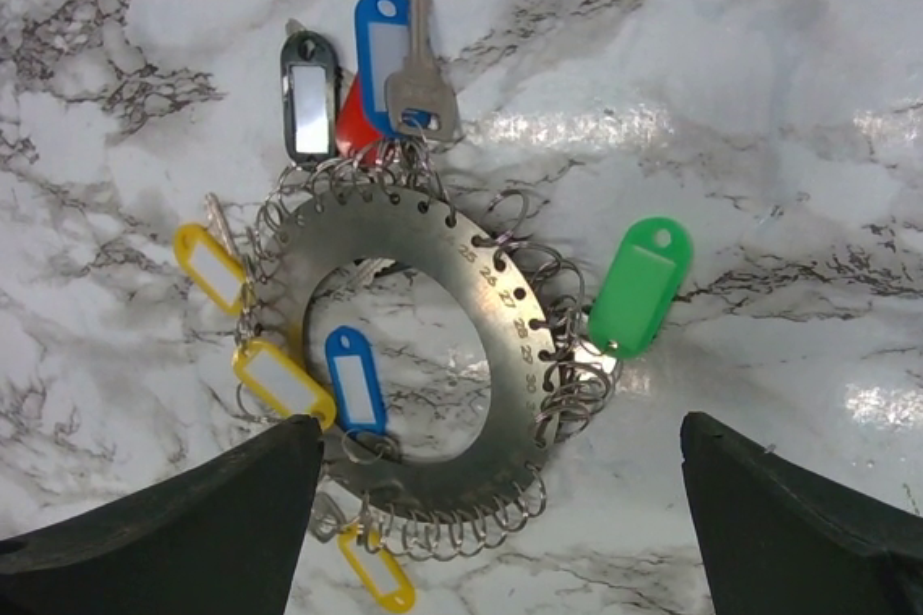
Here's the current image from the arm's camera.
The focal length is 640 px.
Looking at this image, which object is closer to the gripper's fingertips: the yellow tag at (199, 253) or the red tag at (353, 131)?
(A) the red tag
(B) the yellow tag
(A) the red tag
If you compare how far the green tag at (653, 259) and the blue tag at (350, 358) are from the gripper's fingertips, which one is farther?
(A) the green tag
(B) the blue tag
(B) the blue tag
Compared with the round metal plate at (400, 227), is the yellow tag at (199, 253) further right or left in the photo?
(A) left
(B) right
(A) left
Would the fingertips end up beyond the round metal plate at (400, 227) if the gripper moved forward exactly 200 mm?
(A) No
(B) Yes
(B) Yes
